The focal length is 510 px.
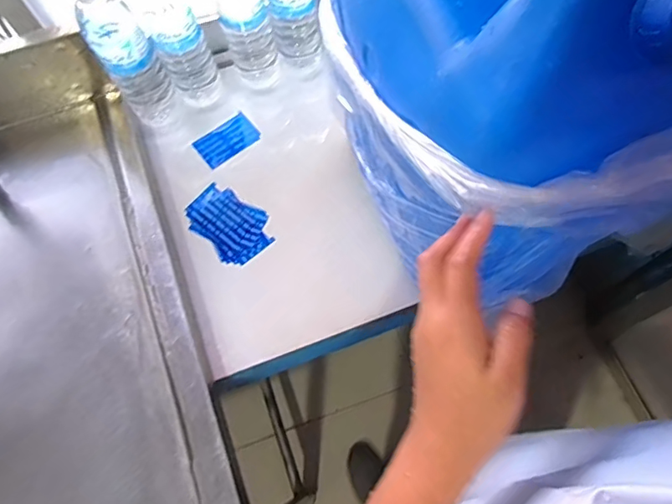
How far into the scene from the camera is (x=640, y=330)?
1.308 metres

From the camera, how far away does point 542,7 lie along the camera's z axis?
23.7 cm

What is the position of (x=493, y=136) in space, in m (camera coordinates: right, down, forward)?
(0.087, -0.063, 0.275)

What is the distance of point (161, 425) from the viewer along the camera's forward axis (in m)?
0.526

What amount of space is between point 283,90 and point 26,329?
1.442ft

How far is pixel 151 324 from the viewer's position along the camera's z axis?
0.564 m

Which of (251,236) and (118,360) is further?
(251,236)

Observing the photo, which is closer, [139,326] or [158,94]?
[139,326]

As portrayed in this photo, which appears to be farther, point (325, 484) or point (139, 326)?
point (325, 484)

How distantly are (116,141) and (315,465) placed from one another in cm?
100.3

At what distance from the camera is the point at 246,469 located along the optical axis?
1.100m

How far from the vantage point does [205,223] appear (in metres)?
0.646

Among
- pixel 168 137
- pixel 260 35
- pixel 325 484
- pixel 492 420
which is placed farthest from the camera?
pixel 325 484

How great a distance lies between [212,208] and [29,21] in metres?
0.286

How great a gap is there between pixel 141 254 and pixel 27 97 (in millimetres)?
250

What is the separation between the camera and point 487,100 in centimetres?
26.4

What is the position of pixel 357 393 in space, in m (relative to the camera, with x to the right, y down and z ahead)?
(0.063, 0.391, 1.410)

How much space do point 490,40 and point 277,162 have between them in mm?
652

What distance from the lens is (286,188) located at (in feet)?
2.784

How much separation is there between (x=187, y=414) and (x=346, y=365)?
0.918 m

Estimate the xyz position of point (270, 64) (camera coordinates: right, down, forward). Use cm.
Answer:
(-8.8, -25.7, 70.6)

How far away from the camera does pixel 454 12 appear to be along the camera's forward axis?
0.295 metres

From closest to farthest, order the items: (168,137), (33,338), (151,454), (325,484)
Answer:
(151,454) < (33,338) < (168,137) < (325,484)
